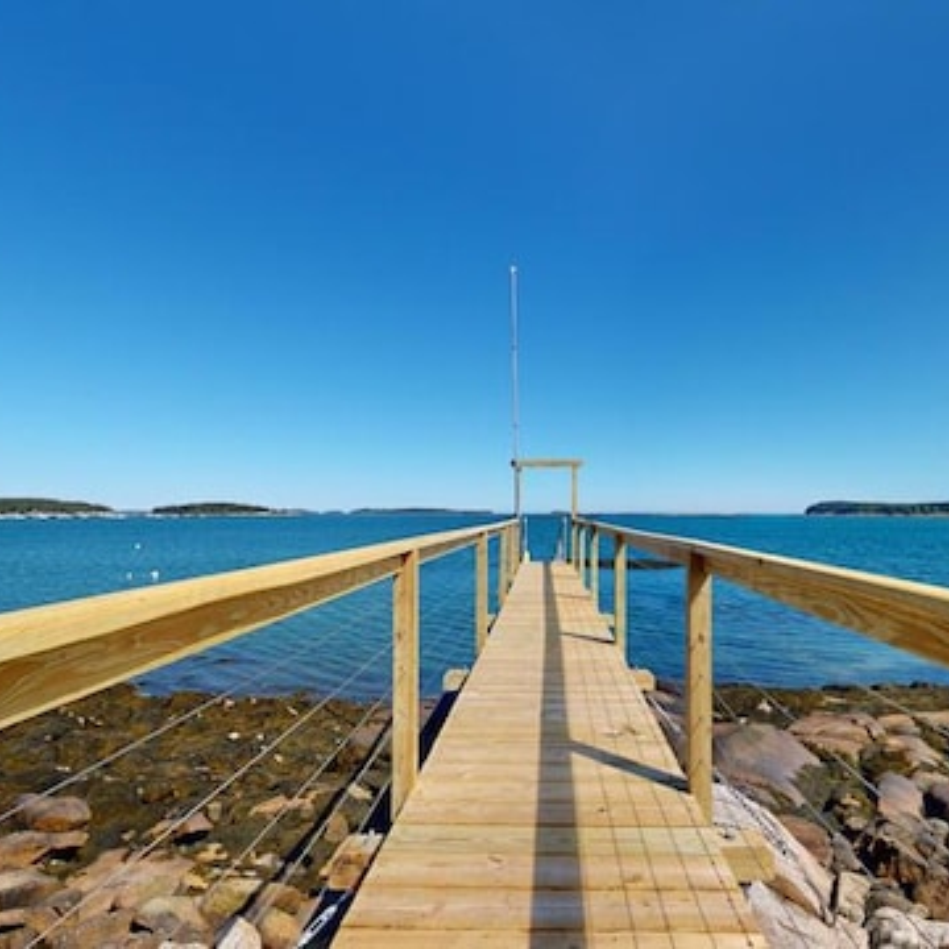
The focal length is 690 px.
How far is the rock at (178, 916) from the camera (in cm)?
340.0
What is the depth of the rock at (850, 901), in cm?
350.5
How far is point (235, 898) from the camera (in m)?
3.746
